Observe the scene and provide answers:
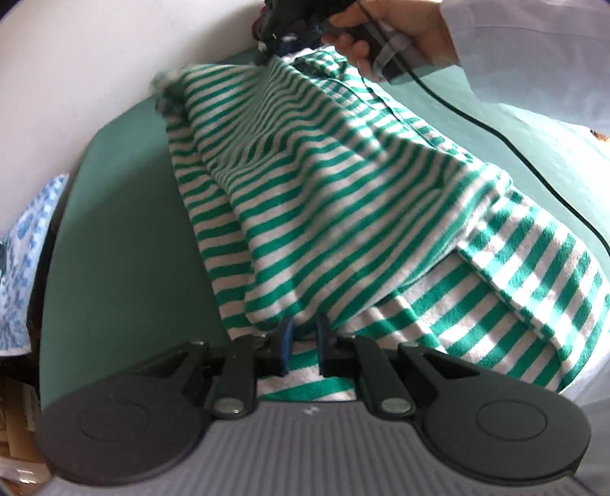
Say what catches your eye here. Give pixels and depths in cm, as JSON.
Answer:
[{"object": "green-and-white striped shirt", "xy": [343, 198], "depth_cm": 20.0}]

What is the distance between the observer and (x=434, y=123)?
0.28m

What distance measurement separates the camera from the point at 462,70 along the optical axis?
34.4 cm

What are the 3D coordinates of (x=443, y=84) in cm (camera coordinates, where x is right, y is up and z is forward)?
(18.4, 24.4, 32.0)

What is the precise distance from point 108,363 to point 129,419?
0.21 metres

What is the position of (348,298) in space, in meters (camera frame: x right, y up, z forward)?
(0.021, -0.024, 0.169)

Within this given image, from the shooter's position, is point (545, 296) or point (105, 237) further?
point (105, 237)

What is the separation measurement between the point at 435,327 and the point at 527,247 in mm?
98

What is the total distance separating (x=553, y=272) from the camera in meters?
0.16

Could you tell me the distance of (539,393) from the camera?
0.179 ft

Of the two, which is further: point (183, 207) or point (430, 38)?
point (183, 207)

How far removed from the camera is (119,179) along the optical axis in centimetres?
34.5

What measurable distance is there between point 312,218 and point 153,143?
343 millimetres

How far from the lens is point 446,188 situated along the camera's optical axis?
0.18 m

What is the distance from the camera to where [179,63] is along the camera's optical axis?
50.5 centimetres

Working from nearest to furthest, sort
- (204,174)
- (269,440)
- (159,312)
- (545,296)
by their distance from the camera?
(269,440), (545,296), (159,312), (204,174)

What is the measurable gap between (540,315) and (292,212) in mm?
195

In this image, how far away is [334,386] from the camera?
15.1 cm
